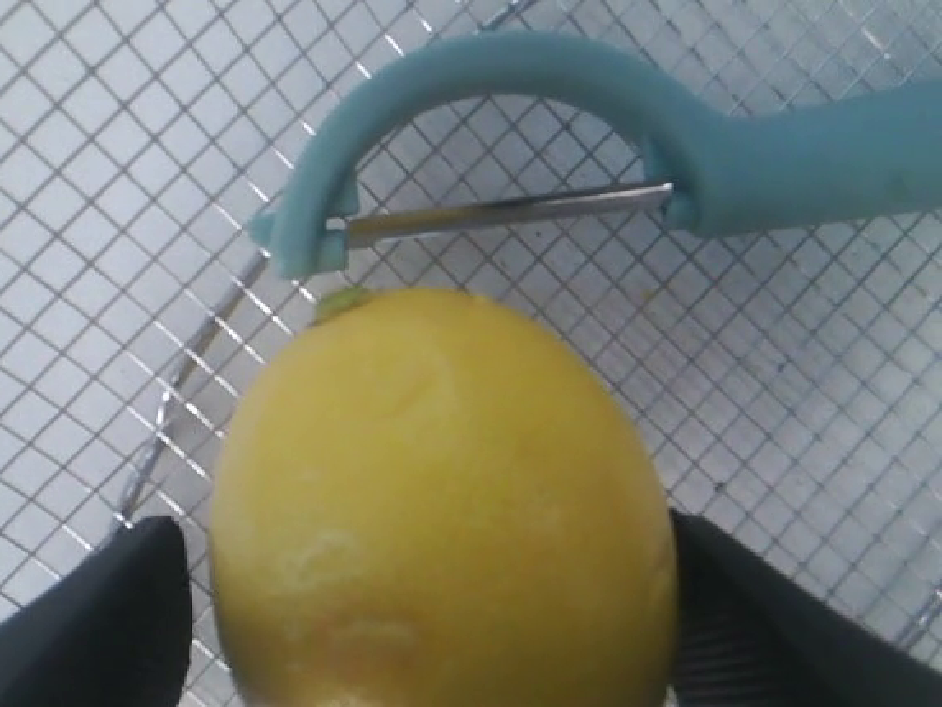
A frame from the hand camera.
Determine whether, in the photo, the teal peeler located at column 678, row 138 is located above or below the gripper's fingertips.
above
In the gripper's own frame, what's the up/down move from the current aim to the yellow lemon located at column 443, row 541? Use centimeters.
2.5 up
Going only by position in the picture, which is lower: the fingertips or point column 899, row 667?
point column 899, row 667
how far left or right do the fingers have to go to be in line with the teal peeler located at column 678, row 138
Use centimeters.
3.7 to the right
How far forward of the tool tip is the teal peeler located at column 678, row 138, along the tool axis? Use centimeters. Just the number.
2.3
